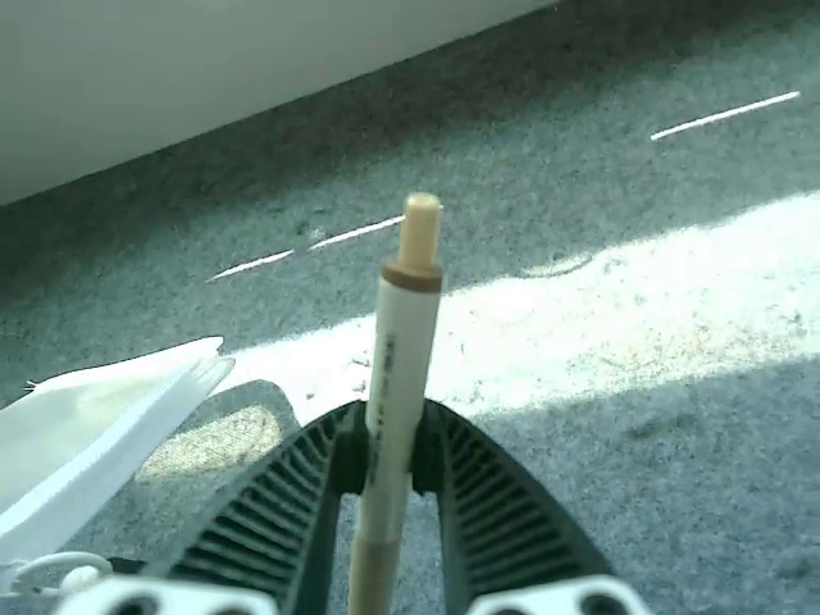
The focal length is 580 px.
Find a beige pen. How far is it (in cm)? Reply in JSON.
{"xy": [399, 320], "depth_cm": 11.1}
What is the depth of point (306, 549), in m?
0.09
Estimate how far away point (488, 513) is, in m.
0.09
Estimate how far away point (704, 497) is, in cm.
26.1
